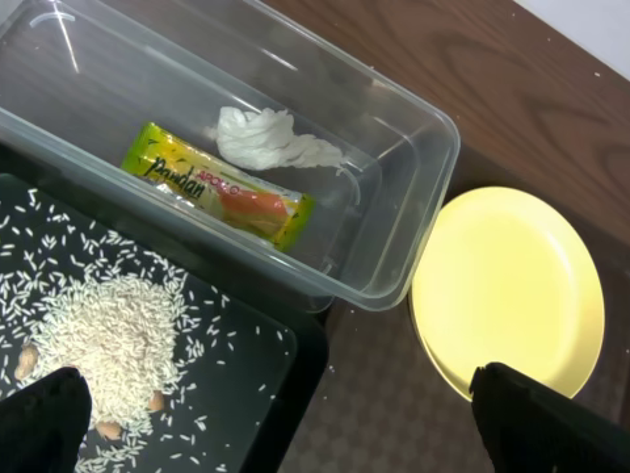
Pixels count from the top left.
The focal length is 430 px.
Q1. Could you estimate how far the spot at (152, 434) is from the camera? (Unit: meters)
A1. Maybe 0.273m.

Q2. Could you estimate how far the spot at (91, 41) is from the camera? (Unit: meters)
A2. Maybe 0.309m.

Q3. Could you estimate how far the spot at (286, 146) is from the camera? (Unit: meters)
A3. Maybe 0.312m.

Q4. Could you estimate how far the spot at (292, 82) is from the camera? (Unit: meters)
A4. Maybe 0.297m.

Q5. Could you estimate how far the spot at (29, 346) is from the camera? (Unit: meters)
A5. Maybe 0.259m.

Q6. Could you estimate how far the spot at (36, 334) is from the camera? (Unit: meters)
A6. Maybe 0.261m.

